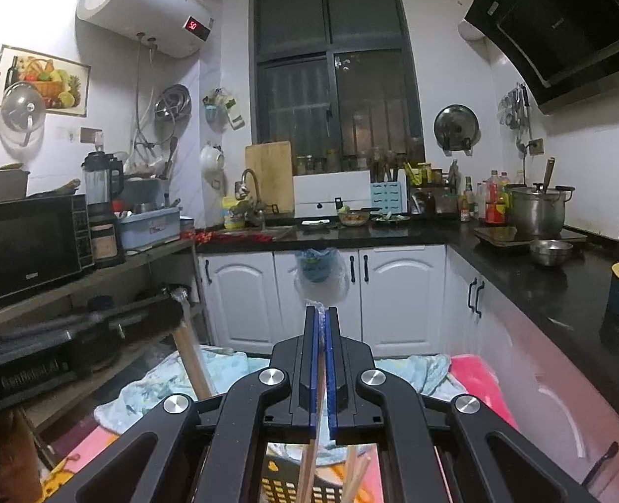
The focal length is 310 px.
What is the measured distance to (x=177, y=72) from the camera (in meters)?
1.610

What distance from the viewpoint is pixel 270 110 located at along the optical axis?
6.710 feet

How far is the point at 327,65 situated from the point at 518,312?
196.5cm

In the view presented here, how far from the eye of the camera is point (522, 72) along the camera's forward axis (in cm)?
91.6

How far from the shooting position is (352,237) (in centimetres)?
138.9

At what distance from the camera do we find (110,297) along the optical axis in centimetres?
111.6

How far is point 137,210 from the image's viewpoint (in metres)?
1.245

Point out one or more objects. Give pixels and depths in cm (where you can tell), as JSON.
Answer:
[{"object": "wrapped chopstick", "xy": [311, 462]}, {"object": "holder", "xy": [319, 501], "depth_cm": 26.1}]

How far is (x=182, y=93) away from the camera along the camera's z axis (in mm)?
1540

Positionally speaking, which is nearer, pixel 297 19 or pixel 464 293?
pixel 464 293

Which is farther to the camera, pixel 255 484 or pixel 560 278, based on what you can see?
pixel 560 278

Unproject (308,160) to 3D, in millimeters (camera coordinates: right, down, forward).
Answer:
(-10, -591, 1936)

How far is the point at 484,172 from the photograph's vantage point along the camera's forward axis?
163.4cm

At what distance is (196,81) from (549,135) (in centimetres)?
202.3

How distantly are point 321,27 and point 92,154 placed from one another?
5.938ft

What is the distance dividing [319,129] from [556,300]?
1.849 meters

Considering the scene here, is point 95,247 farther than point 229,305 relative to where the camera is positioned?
No

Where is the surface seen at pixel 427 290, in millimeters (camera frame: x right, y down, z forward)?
(552, 185, 1345)
